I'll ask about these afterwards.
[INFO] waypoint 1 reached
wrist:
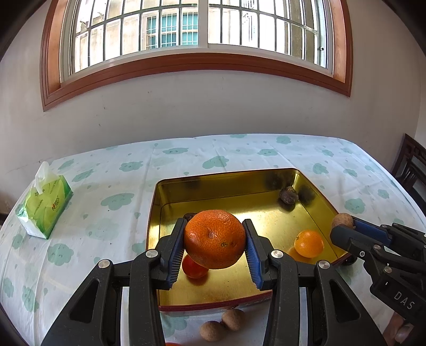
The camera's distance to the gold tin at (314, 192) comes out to 8.7 inches.
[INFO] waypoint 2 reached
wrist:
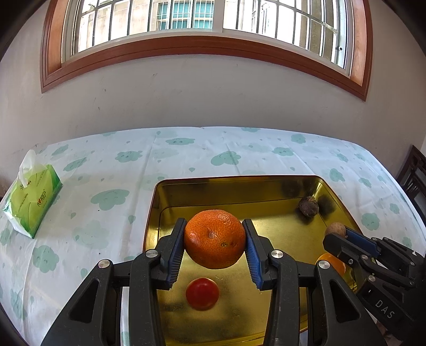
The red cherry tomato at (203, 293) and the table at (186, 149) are 11.4 inches apart.
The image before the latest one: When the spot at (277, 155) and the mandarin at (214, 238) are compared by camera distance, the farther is the spot at (277, 155).
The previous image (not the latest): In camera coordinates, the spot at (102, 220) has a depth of 8.8 inches.
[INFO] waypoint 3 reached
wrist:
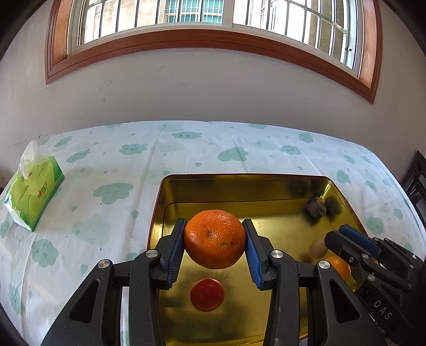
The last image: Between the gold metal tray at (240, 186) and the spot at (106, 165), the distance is 9.8 inches.
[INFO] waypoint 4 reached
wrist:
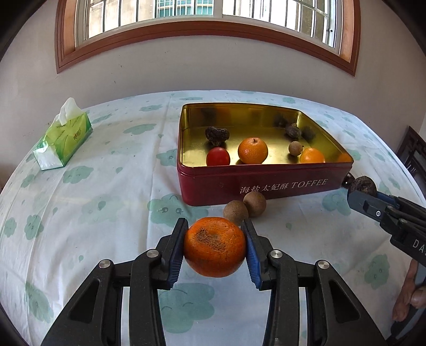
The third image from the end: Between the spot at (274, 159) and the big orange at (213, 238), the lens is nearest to the big orange at (213, 238).
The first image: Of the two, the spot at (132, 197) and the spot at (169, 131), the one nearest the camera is the spot at (132, 197).
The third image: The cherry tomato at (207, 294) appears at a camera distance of 4.3 inches.
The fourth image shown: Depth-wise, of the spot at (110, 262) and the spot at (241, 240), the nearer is the spot at (110, 262).
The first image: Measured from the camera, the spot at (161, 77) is 18.8 inches away.
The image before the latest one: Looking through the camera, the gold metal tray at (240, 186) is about 8.0 inches away.
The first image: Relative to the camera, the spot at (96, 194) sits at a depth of 10.9 inches.
